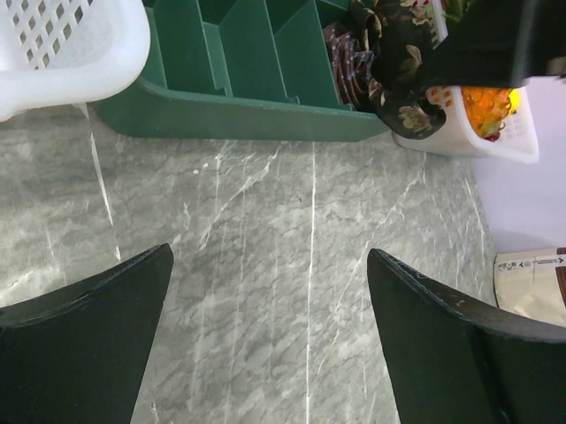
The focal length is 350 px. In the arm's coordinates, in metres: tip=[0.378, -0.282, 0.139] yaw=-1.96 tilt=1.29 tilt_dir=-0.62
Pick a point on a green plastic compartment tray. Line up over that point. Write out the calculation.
Green plastic compartment tray: at (236, 70)
Where the gripper would land: (164, 282)
Gap right in the picture ≈ 0.032 m
Gap up in the picture ≈ 0.183 m
Picture right, in the arm's axes = (cos(yaw), sin(yaw)) = (cos(-1.96), sin(-1.96)) = (-0.379, -0.925)
Picture up, in the arm's axes = (-sin(yaw), cos(yaw)) = (0.925, -0.379)
Move = gap right × picture right + gap up × picture up = 0.032 × (-0.379, -0.925) + 0.183 × (0.925, -0.379) = (0.157, -0.099) m
New position = tip + move = (0.378, -0.282) + (0.157, -0.099) = (0.535, -0.381) m
Distance to move = √(0.157² + (-0.099)²) = 0.186 m
Already lined up (within 0.02 m)? 0.186 ≥ 0.02, so no
